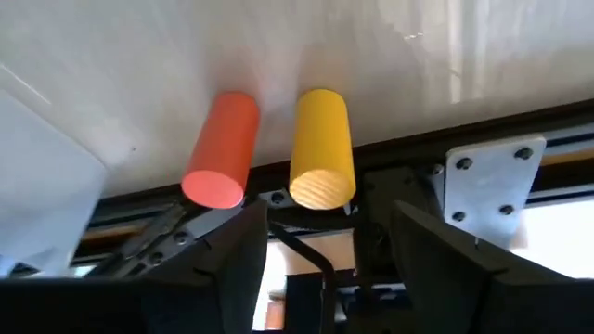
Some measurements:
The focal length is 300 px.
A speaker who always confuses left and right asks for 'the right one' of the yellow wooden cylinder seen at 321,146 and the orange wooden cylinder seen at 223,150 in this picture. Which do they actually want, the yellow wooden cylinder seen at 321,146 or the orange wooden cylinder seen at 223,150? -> the orange wooden cylinder
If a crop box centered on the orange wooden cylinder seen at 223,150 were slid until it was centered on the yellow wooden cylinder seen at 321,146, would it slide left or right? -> right
